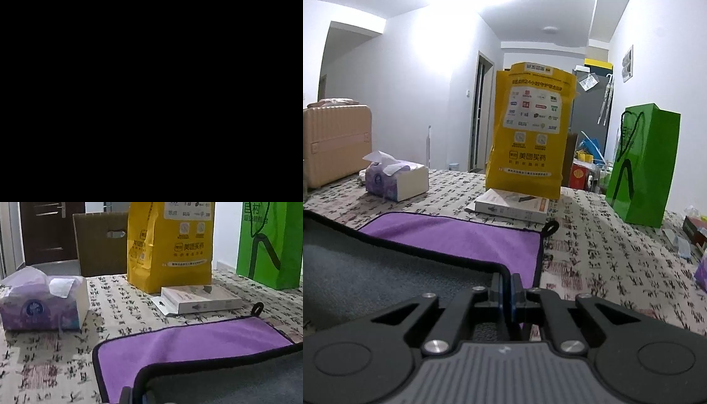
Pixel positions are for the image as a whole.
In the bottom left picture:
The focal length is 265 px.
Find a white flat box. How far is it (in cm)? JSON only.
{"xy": [199, 300], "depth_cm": 44.5}
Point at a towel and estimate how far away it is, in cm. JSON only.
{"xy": [189, 348], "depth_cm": 33.6}
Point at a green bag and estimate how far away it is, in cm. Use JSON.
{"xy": [270, 234], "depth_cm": 57.0}
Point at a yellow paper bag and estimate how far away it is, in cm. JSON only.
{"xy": [171, 220], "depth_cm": 47.6}
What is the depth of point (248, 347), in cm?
33.2
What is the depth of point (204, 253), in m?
0.547
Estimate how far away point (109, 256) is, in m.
1.184
